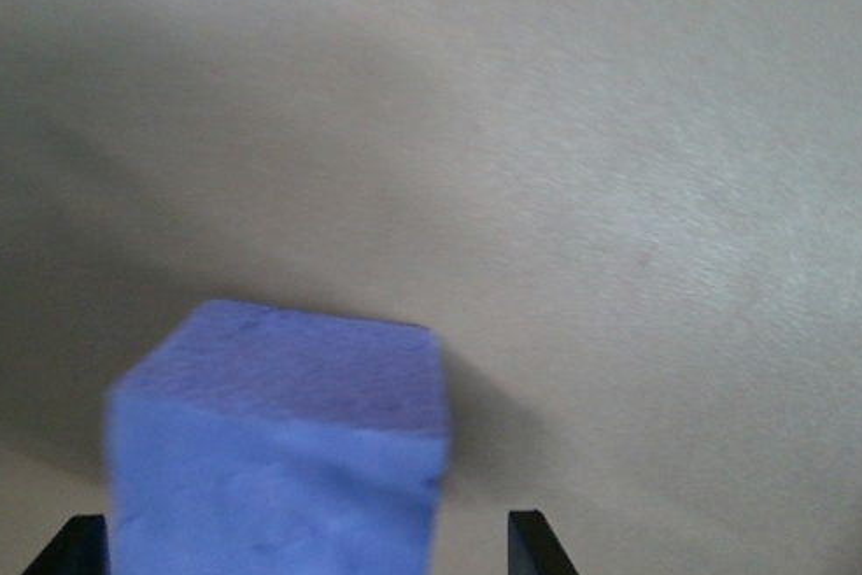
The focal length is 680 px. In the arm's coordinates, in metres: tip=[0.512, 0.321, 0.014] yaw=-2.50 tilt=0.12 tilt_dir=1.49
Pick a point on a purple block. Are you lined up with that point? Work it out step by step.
Purple block: pixel (279, 502)
Going straight down, the gripper lands at: (310, 521)
Gap right in the image ≈ 0.001 m
Gap up in the image ≈ 0.030 m
Image right, in the arm's axes = (cos(yaw), sin(yaw)) = (cos(-2.50), sin(-2.50)) = (-0.801, -0.598)
Image up, in the arm's axes = (-sin(yaw), cos(yaw)) = (0.598, -0.801)
Move = gap right × image right + gap up × image up = 0.001 × (-0.801, -0.598) + 0.030 × (0.598, -0.801) = (0.017, -0.025) m
New position = tip + move = (0.512, 0.321) + (0.017, -0.025) = (0.529, 0.296) m
Length of the move = √(0.017² + (-0.025)²) = 0.030 m
Lined up (within 0.02 m)? 0.030 ≥ 0.02, so no
